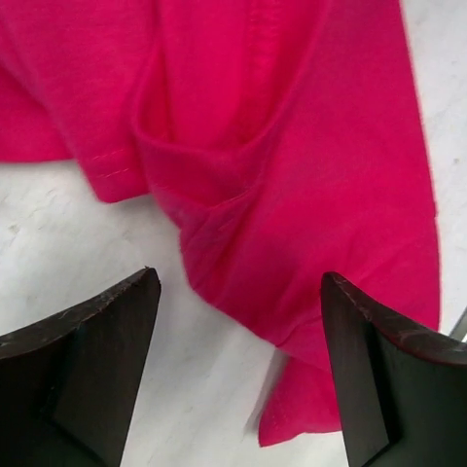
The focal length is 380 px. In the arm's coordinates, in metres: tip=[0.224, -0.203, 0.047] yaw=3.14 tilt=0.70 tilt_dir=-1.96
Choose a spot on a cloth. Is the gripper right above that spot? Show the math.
Cloth: at (264, 116)
Going straight down, the gripper lands at: (230, 271)
Offset right in the picture ~ 0.013 m
Offset up in the picture ~ 0.061 m
Picture right, in the arm's axes = (cos(yaw), sin(yaw)) = (cos(3.14), sin(3.14)) = (-1.000, 0.002)
Picture up, in the arm's axes = (-sin(yaw), cos(yaw)) = (-0.002, -1.000)
Move = offset right * picture right + offset up * picture up = 0.013 * (-1.000, 0.002) + 0.061 * (-0.002, -1.000) = (-0.013, -0.061) m
Goal = tip + move = (0.224, -0.203) + (-0.013, -0.061) = (0.211, -0.264) m
Distance to move = sqrt((-0.013)**2 + (-0.061)**2) = 0.062 m
Lined up (within 0.02 m)? 0.062 >= 0.02, so no
